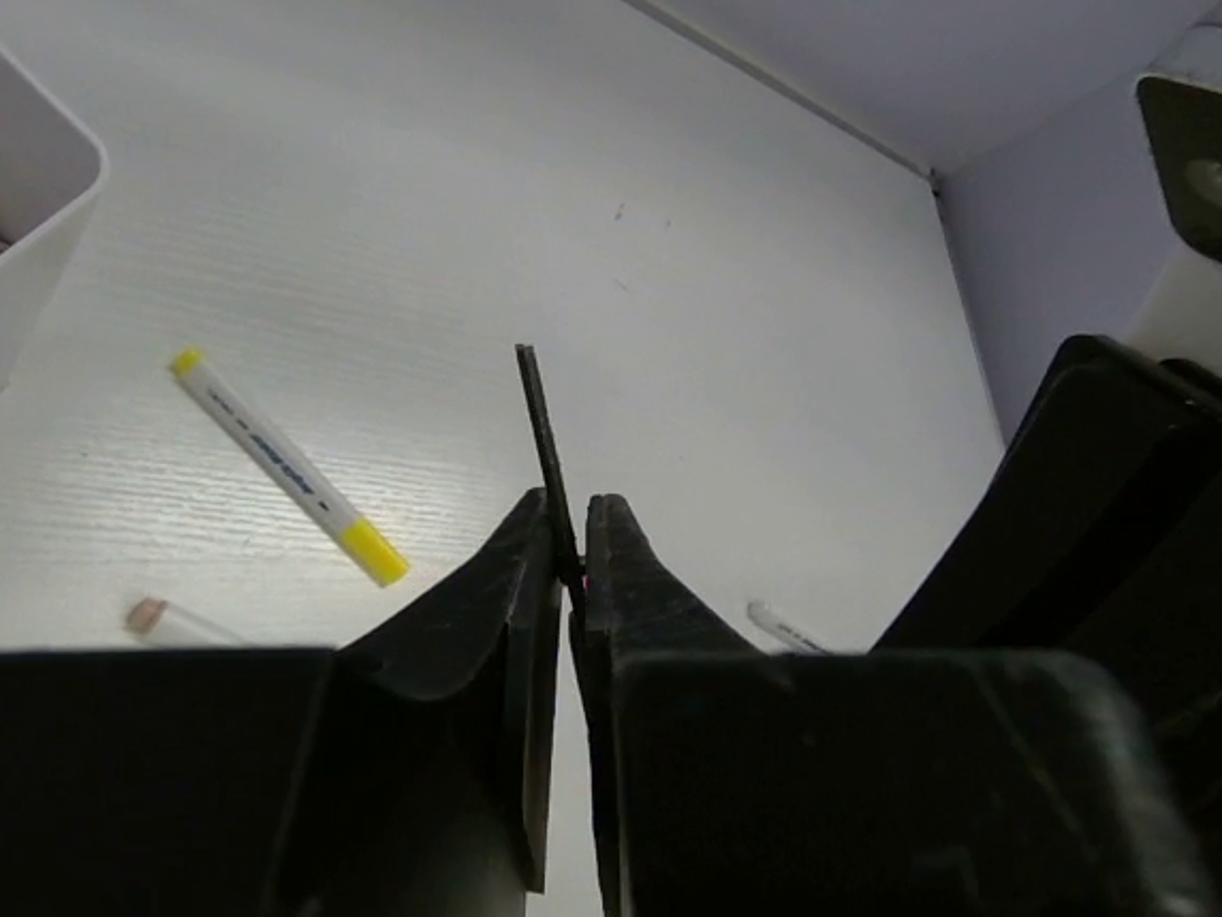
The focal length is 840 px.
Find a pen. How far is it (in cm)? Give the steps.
Pixel: (244, 424)
Endpoints: (178, 355), (398, 576)
Size in the image = √((398 − 178)² + (576 − 355)²) = 312 px
True size ≈ 12.3 cm
Distance from the camera = focal length × true size / size in the image = 840 × 12.3 / 312 = 33.1 cm
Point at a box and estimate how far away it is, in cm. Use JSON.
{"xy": [7, 157], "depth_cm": 20.5}
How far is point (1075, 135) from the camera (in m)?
0.83
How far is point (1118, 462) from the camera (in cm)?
13.0
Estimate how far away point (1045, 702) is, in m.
0.03
